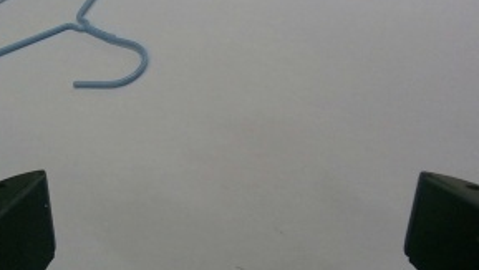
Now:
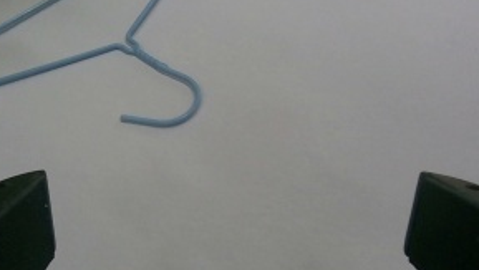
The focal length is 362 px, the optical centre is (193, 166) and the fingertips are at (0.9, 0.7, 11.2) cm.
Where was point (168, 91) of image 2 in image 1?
[117, 58]
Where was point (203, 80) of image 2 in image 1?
[149, 45]
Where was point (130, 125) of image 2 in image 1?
[81, 90]
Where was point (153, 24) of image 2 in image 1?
[102, 3]
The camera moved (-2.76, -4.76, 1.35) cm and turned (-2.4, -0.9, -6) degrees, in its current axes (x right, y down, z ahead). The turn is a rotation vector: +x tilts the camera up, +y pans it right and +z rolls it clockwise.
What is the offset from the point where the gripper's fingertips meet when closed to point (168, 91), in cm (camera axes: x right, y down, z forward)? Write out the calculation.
Same point in image 1: (117, 58)
Lens distortion: small
With the camera's turn undone = (117, 58) rotated by (2.4, 0.9, 6) degrees = (135, 34)
Disparity in y = 34 - 91 = -57 px
Pixels from centre = 34 - 166 = -132 px
Depth = (focal length × move down - pixels from centre × move ahead) / disparity = (362 × (-4.76) - (-132) × 1.35) / (-57) = (-1723.12 - (-178.2)) / (-57) = -1544.92 / (-57) = 27.1 cm
Right of the camera = (x - centre x) × depth / focal length = (168 - 193) × 27.1 / 362 = -1.9 cm
Down from the camera = (y - centre y) × depth / focal length = (91 - 166) × 27.1 / 362 = -5.6 cm
Offset = (right, down, depth) - fingertips = (-1.9, -5.6, 27.1) - (0.9, 0.7, 11.2) = (-2.8, -6.3, 15.9) cm
Is that point where the fingertips would close? no
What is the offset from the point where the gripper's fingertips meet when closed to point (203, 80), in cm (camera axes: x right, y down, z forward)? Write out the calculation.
Same point in image 1: (149, 45)
Lens distortion: small
With the camera's turn undone = (149, 45) rotated by (2.4, 0.9, 6) degrees = (168, 24)
Disparity in y = 24 - 80 = -56 px
Pixels from centre = 24 - 166 = -142 px
Depth = (focal length × move down - pixels from centre × move ahead) / disparity = (362 × (-4.76) - (-142) × 1.35) / (-56) = (-1723.12 - (-191.7)) / (-56) = -1531.42 / (-56) = 27.3 cm
Right of the camera = (x - centre x) × depth / focal length = (203 - 193) × 27.3 / 362 = 0.8 cm
Down from the camera = (y - centre y) × depth / focal length = (80 - 166) × 27.3 / 362 = -6.5 cm
Offset = (right, down, depth) - fingertips = (0.8, -6.5, 27.3) - (0.9, 0.7, 11.2) = (-0.1, -7.2, 16.1) cm
Is that point where the fingertips would close? no
